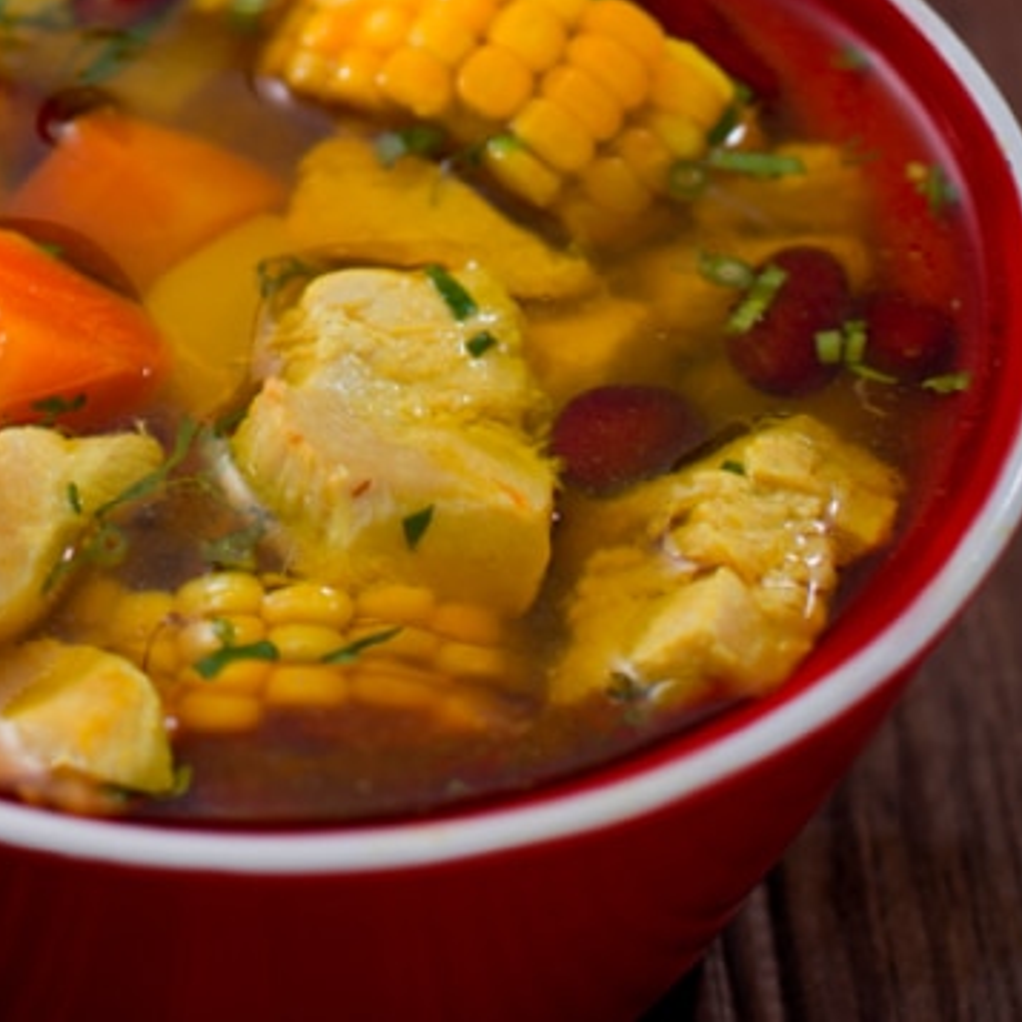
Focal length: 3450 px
Q: What's the distance from my viewpoint to the spot at (227, 602)? Use a full sentence.
A: The camera is separated from the spot at (227, 602) by 13.1 in.
Q: Find the distance between the red kidney bean at pixel (622, 436) and the camera. Use a full sentence.
A: From the look of it, the red kidney bean at pixel (622, 436) is 13.9 in from the camera.
Q: Camera distance of the spot at (894, 485)? Use a full sentence.
A: Measured from the camera, the spot at (894, 485) is 13.6 in away.
Q: Looking at this photo, what's the depth of the soup? Use a full sentence.
A: The soup is at a depth of 14.4 in.
Q: In this picture, how far from the camera is the carrot piece at pixel (18, 327)? Use a full sentence.
A: The carrot piece at pixel (18, 327) sits 14.1 in from the camera.
Q: How far does the camera sit from the corn on the cob piece at pixel (310, 654)? Use a full sentence.
A: From the viewpoint of this photo, the corn on the cob piece at pixel (310, 654) is 13.0 in away.
